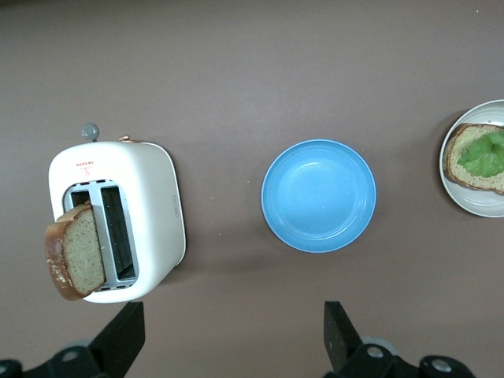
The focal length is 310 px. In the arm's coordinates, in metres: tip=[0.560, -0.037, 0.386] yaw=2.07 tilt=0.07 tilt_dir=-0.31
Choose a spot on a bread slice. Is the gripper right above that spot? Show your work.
Bread slice: pixel (72, 244)
Going straight down, the gripper lands at: (260, 196)
Error right in the image ≈ -0.213 m
Error up in the image ≈ -0.021 m
Image right, in the arm's axes = (cos(yaw), sin(yaw)) = (cos(2.07), sin(2.07)) = (-0.479, 0.878)
Image up, in the arm's axes = (-sin(yaw), cos(yaw)) = (-0.878, -0.479)
Move = error right × image right + error up × image up = -0.213 × (-0.479, 0.878) + (-0.021) × (-0.878, -0.479) = (0.120, -0.177) m
New position = tip + move = (0.560, -0.037) + (0.120, -0.177) = (0.680, -0.214) m
Distance to move = √(0.120² + (-0.177)²) = 0.214 m
Lined up (within 0.02 m)? 0.214 ≥ 0.02, so no
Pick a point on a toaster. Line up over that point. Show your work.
Toaster: pixel (127, 177)
Going straight down, the gripper lands at: (260, 196)
Error right in the image ≈ -0.168 m
Error up in the image ≈ 0.052 m
Image right, in the arm's axes = (cos(yaw), sin(yaw)) = (cos(2.07), sin(2.07)) = (-0.479, 0.878)
Image up, in the arm's axes = (-sin(yaw), cos(yaw)) = (-0.878, -0.479)
Move = error right × image right + error up × image up = -0.168 × (-0.479, 0.878) + 0.052 × (-0.878, -0.479) = (0.035, -0.172) m
New position = tip + move = (0.560, -0.037) + (0.035, -0.172) = (0.595, -0.209) m
Distance to move = √(0.035² + (-0.172)²) = 0.176 m
Lined up before the move (within 0.02 m)? 0.176 ≥ 0.02, so no
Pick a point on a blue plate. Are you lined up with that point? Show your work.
Blue plate: pixel (319, 188)
Going straight down, the gripper lands at: (260, 196)
Error right in the image ≈ 0.107 m
Error up in the image ≈ 0.014 m
Image right, in the arm's axes = (cos(yaw), sin(yaw)) = (cos(2.07), sin(2.07)) = (-0.479, 0.878)
Image up, in the arm's axes = (-sin(yaw), cos(yaw)) = (-0.878, -0.479)
Move = error right × image right + error up × image up = 0.107 × (-0.479, 0.878) + 0.014 × (-0.878, -0.479) = (-0.064, 0.087) m
New position = tip + move = (0.560, -0.037) + (-0.064, 0.087) = (0.496, 0.050) m
Distance to move = √((-0.064)² + 0.087²) = 0.108 m
Lined up (within 0.02 m)? 0.108 ≥ 0.02, so no
